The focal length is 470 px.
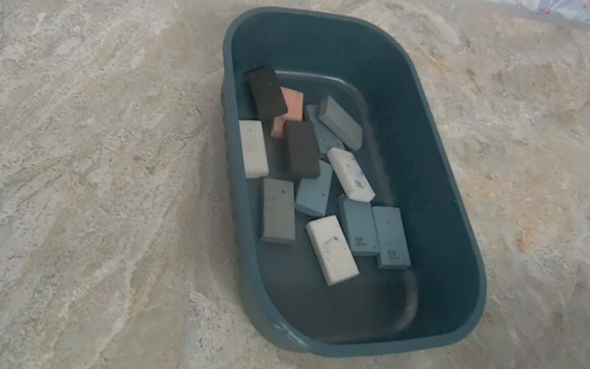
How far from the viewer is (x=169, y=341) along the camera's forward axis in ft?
0.985

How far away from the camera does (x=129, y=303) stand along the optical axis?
30.0 cm

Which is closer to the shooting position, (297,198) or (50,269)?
(50,269)

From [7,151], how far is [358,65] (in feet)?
0.962

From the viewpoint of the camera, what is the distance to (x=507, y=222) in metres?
0.449

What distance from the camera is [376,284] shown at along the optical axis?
36.8 cm

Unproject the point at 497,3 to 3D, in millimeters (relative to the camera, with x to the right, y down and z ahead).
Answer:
(272, -232, 635)

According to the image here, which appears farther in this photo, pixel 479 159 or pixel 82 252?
pixel 479 159

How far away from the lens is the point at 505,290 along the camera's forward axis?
16.36 inches

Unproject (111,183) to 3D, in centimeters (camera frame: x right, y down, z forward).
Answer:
(-13.1, -0.1, 32.5)

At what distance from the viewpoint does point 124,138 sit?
341 mm

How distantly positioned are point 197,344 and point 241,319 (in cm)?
3.2

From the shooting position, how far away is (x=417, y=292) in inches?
14.64

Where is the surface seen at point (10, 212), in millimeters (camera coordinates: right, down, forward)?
(-187, 17, 293)

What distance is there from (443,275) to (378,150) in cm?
11.4

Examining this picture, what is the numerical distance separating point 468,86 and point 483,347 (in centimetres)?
25.2

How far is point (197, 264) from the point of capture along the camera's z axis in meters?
0.326

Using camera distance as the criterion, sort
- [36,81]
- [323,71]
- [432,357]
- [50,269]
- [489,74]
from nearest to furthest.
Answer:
[50,269], [36,81], [432,357], [323,71], [489,74]

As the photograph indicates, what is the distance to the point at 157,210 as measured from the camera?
1.082 feet

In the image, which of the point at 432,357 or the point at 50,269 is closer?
the point at 50,269

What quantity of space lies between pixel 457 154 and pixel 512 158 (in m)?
0.066

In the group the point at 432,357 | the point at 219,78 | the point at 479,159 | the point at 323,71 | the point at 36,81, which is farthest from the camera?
the point at 479,159

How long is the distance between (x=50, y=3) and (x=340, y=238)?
29.9 centimetres
